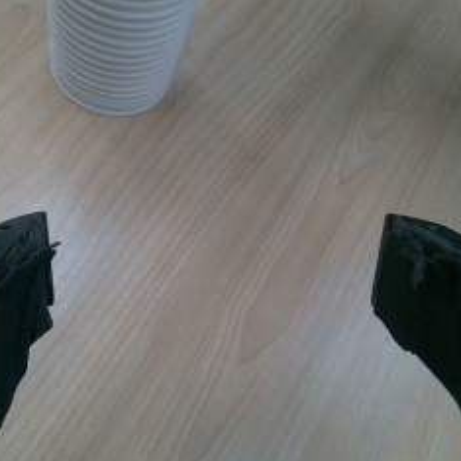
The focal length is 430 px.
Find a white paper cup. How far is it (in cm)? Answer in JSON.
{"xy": [116, 34], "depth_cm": 19.0}
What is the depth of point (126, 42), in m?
0.19
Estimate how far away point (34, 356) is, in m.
0.19
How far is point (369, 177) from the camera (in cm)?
26.8
